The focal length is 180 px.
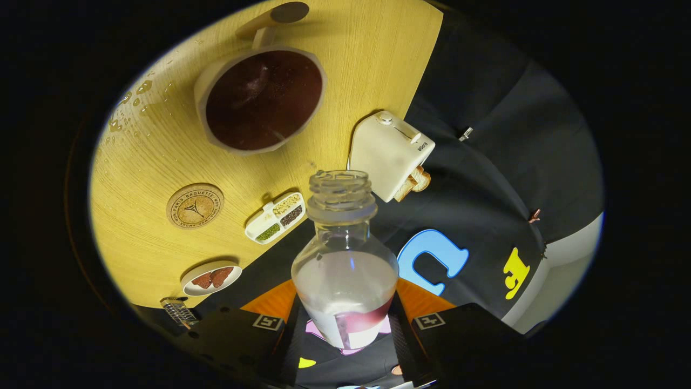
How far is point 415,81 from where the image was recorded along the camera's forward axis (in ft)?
1.277

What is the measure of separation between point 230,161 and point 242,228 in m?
0.190

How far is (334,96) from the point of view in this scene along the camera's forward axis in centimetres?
25.1

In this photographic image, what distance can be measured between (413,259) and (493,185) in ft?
2.361

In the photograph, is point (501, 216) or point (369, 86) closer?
point (369, 86)

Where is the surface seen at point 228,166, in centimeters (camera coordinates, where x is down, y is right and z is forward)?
(-5.6, -16.8, 19.9)

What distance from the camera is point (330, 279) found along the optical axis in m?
0.081

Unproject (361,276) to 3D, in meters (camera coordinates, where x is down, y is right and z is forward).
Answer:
(0.043, 0.006, 0.081)

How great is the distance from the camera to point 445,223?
0.679m

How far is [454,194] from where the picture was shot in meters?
0.736

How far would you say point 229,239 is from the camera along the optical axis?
30.4 cm

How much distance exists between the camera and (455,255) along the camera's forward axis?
2.056 feet

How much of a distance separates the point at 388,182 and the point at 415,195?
368mm

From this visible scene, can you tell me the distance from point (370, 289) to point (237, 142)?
0.124 m

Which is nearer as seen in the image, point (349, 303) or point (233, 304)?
point (349, 303)

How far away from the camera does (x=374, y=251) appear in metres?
0.091

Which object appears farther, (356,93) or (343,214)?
(356,93)

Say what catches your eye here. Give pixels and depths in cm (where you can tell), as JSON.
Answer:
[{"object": "dark-filled cup", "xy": [262, 97]}, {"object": "table", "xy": [378, 59]}, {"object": "uncapped bottle", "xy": [344, 259], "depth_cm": 8.4}]
